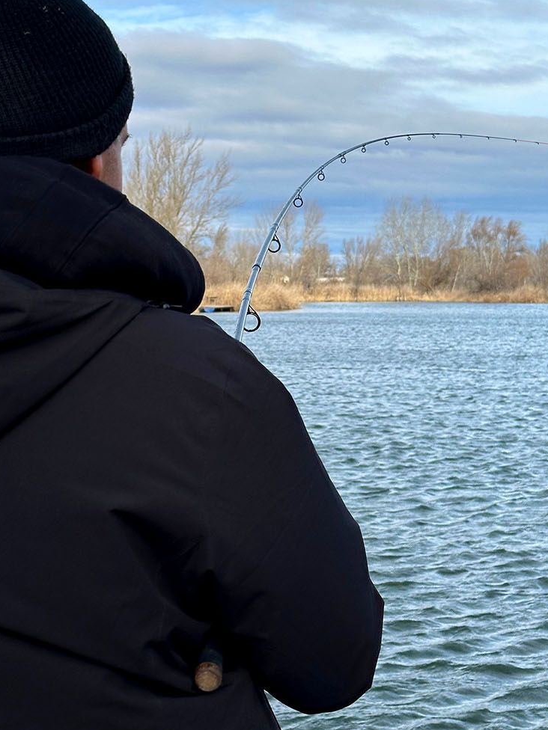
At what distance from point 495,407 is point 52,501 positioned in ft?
49.3

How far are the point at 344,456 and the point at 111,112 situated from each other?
1018cm

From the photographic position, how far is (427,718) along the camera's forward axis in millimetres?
4805

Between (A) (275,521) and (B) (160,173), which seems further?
(B) (160,173)

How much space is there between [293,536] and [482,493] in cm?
858

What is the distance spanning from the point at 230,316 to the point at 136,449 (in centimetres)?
4320

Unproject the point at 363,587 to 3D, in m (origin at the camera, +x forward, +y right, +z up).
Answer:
(1.25, 0.10, -0.25)

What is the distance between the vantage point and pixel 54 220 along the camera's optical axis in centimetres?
112

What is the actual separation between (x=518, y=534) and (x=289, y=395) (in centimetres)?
709

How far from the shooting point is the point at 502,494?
9.47m

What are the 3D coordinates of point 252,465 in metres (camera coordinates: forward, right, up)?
(1.15, -0.02, -0.10)

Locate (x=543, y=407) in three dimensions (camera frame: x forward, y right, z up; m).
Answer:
(15.63, 3.78, -0.59)

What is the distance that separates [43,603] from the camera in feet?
3.60

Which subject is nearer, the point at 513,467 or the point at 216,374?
the point at 216,374

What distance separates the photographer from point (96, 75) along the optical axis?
1276 millimetres

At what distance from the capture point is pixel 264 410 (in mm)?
1162

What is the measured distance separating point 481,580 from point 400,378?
13.7 m

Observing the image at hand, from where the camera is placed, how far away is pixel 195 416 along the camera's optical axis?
112 centimetres

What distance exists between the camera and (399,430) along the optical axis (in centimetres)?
1328

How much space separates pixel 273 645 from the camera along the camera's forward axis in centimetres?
121

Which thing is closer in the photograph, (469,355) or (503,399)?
(503,399)

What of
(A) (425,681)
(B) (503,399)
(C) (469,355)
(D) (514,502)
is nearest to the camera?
(A) (425,681)

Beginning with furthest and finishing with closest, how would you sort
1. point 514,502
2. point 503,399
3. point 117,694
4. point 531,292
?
point 531,292
point 503,399
point 514,502
point 117,694
